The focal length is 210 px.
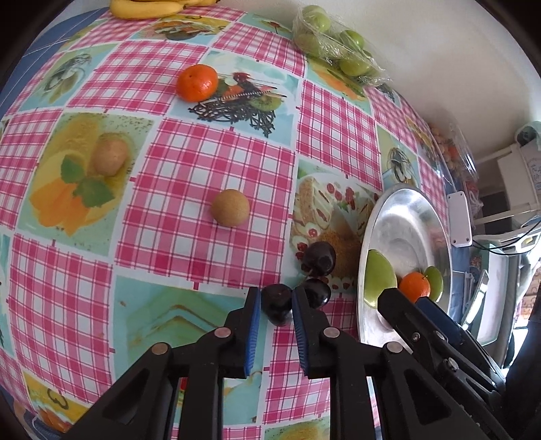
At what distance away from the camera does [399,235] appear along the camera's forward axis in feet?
0.75

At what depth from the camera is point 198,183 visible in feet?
0.47

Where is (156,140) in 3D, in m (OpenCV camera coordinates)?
(-0.094, -0.078, 0.132)

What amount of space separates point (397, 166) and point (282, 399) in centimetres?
32.2

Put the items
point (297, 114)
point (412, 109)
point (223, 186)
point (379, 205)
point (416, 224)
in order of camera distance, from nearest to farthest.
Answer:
point (223, 186), point (379, 205), point (297, 114), point (416, 224), point (412, 109)

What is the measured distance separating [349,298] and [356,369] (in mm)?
132

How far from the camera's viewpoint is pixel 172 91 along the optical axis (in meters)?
0.14

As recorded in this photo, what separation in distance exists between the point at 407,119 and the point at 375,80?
14.1 cm

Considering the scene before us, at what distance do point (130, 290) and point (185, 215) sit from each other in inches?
2.62

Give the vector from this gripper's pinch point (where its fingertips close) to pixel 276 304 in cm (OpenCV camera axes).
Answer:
(0.2, 0.7, -0.3)

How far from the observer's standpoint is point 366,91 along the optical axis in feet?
0.89

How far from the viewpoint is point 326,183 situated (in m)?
0.19

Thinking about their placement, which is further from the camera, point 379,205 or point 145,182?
point 379,205

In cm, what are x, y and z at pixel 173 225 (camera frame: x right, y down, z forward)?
(-7.0, -0.9, 13.2)

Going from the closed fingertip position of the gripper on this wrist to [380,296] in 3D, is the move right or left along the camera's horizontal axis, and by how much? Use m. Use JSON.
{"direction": "right", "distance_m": 0.068}

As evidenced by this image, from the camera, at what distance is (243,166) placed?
15.9 centimetres

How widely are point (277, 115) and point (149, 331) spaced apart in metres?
0.22

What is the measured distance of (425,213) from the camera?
233 millimetres

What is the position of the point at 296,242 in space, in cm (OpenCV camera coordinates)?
(1.8, 0.4, 16.9)

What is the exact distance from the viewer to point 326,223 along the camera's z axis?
0.601 feet

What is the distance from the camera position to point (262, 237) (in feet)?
0.52

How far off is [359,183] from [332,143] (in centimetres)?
5.3

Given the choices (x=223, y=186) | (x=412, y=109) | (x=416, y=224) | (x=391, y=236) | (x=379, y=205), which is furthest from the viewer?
(x=412, y=109)

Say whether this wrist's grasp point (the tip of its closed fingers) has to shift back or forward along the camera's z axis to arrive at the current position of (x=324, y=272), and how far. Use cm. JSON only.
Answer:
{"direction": "forward", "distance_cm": 2.7}

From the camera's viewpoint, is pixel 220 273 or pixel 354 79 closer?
pixel 220 273

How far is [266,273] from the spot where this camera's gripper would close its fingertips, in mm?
26

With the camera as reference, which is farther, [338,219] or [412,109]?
[412,109]
